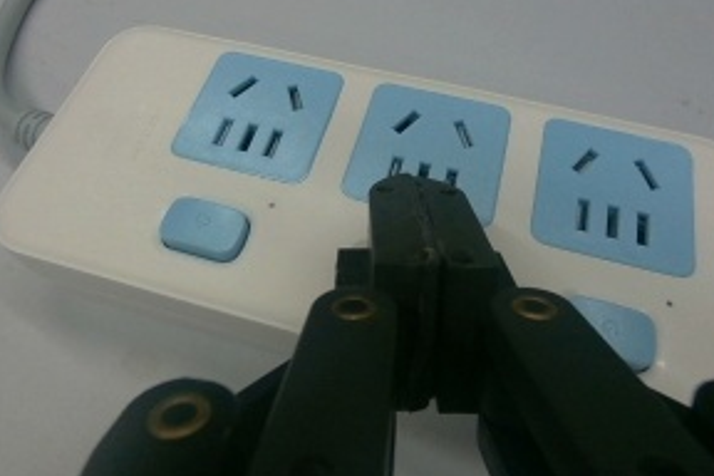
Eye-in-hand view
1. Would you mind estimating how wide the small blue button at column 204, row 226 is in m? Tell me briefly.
The small blue button at column 204, row 226 has a width of 0.012 metres.
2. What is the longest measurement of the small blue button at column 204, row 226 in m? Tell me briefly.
At full length, the small blue button at column 204, row 226 measures close to 0.018 metres.
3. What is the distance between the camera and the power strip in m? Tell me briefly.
The z-distance from the camera to the power strip is 0.125 metres.
